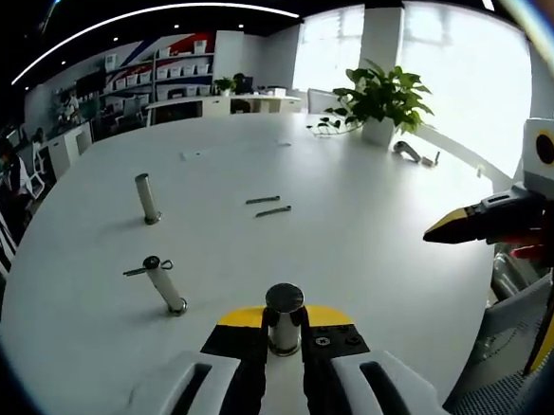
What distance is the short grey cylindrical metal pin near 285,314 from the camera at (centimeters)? 9.1 cm.
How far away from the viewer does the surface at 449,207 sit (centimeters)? Roughly 35.9 cm.
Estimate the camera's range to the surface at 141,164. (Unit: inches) It's about 15.5 in away.
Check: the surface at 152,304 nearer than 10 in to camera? yep
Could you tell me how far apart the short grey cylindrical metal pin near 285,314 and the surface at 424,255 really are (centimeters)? 24.3 cm or so.
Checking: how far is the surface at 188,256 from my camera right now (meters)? Its depth is about 0.197 m.
